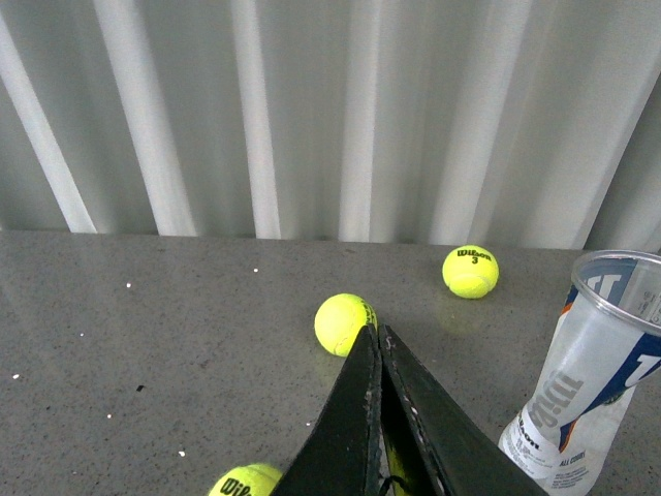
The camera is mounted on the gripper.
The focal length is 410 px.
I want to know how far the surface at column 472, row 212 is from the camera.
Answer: around 61.5 cm
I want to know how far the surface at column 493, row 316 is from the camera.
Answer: around 52.3 cm
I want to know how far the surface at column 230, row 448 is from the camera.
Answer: around 36.1 cm
